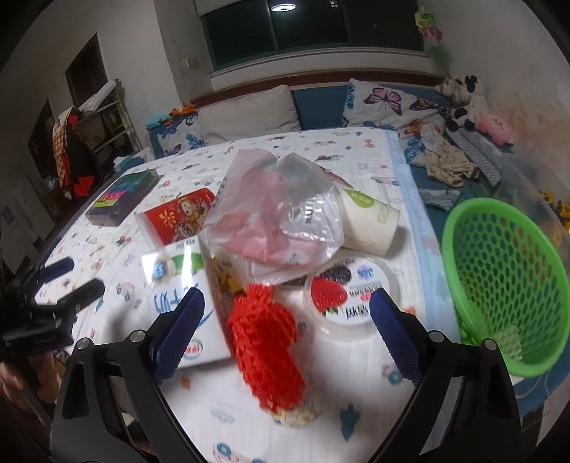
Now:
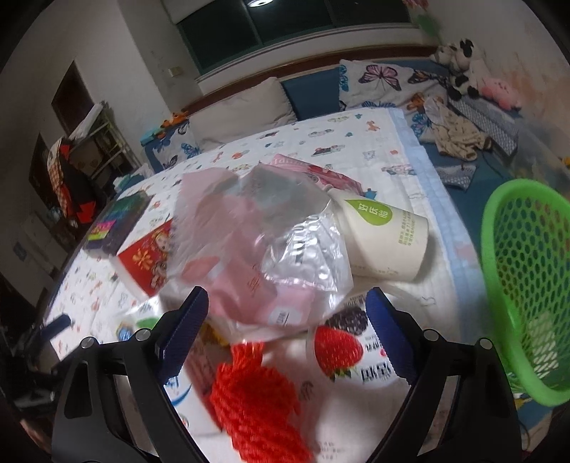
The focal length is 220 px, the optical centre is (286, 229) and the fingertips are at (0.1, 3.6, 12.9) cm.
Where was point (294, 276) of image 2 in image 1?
[304, 231]
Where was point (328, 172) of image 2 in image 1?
[330, 173]
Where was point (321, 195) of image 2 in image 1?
[327, 182]
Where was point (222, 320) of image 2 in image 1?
[242, 264]
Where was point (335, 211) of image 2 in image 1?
[335, 194]
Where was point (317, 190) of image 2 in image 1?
[326, 177]
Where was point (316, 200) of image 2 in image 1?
[324, 184]
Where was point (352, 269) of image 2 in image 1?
[344, 233]
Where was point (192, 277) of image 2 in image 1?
[224, 228]
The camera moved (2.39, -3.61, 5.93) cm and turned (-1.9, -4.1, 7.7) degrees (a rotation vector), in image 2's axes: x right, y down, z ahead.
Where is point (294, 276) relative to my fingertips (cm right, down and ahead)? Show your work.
Match in image 1: (304, 231)
Lens distortion: small
Without the rotation = (304, 231) rotated by (1.9, 4.1, -7.7) degrees = (320, 220)
Shift in y = 220 − 276 = -56 px
Pixels from centre = 220 − 229 = -9 px
Depth = (focal length × move down − pixels from centre × move ahead) / shift = (220 × (-3.61) − (-9) × 5.93) / (-56) = (-794.2 − (-53.37)) / (-56) = -740.83 / (-56) = 13.2 cm
Right of the camera = (x − centre x) × depth / focal length = (294 − 286) × 13.2 / 220 = 0.5 cm
Down from the camera = (y − centre y) × depth / focal length = (276 − 229) × 13.2 / 220 = 2.8 cm
From the fingertips = (right, down, depth) − fingertips = (0.5, 2.8, 13.2) − (0.1, 3.6, 12.9) = (0.4, -0.8, 0.3) cm
Between the fingers? yes
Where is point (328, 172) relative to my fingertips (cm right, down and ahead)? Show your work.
Match in image 1: (330, 173)
Lens distortion: too large to triangulate
Depth by eye ≈ 22.4 cm
Right of the camera ≈ 4.5 cm
Down from the camera ≈ -6.0 cm
From the fingertips = (right, down, depth) − fingertips = (4.5, -6.0, 22.4) − (0.1, 3.6, 12.9) = (4.4, -9.6, 9.5) cm
Between the fingers? no
